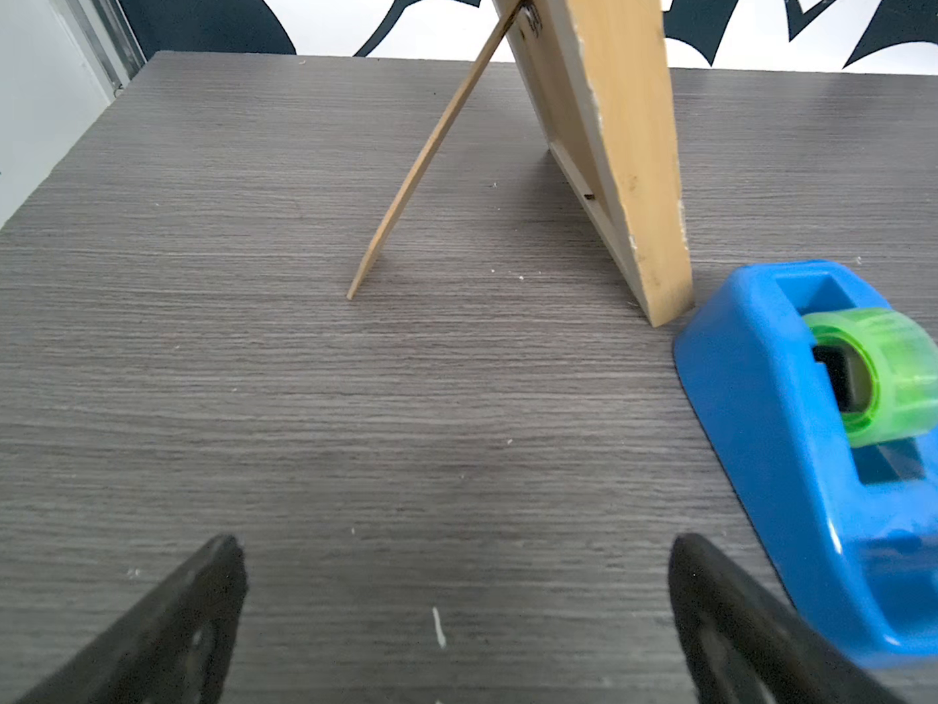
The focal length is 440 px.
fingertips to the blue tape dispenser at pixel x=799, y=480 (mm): 119
